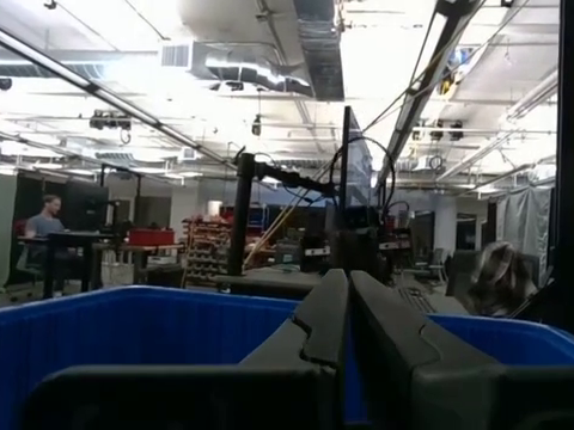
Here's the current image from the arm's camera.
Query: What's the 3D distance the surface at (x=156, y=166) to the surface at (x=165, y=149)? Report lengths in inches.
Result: around 10.6 in
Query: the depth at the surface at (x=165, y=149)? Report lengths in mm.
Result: around 5553 mm
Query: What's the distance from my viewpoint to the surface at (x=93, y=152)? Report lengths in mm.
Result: around 5526 mm
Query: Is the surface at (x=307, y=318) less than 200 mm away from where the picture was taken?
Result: yes
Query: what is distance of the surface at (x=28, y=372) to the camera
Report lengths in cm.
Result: around 41.8 cm
